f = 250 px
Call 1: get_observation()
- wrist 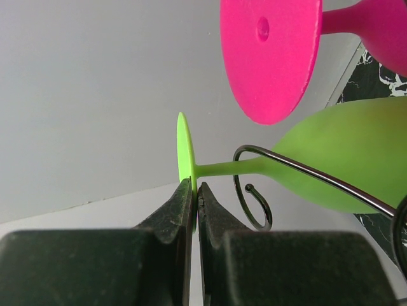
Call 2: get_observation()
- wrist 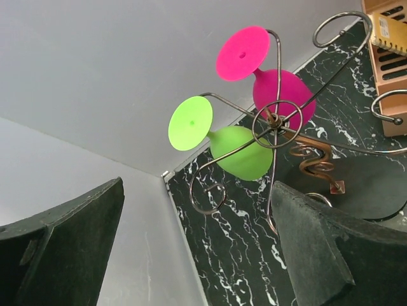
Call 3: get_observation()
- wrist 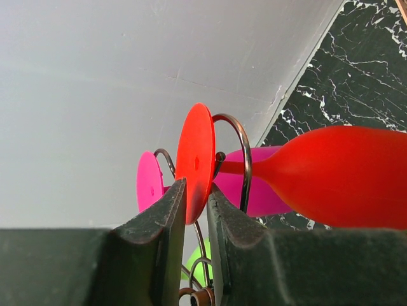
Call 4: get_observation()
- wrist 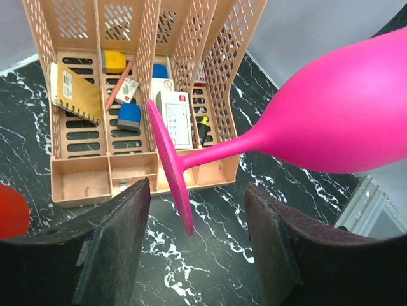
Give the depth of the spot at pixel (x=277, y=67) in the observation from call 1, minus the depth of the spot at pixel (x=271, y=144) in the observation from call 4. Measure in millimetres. -49
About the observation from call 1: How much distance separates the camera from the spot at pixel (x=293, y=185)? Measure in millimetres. 153
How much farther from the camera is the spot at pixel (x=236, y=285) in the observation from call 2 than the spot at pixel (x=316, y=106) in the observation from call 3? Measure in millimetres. 87
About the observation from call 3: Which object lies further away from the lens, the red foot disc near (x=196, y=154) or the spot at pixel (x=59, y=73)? spot at pixel (x=59, y=73)
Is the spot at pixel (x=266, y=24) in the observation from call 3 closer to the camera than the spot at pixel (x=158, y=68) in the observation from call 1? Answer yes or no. No
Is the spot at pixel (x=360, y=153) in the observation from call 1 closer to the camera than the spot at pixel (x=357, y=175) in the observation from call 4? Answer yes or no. Yes
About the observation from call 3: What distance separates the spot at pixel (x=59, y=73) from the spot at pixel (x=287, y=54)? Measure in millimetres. 416
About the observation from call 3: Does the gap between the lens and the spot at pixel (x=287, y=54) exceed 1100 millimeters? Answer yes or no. No
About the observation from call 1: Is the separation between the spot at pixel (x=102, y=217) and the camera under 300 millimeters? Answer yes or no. No
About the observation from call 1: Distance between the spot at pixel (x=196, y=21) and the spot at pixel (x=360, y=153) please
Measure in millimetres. 292
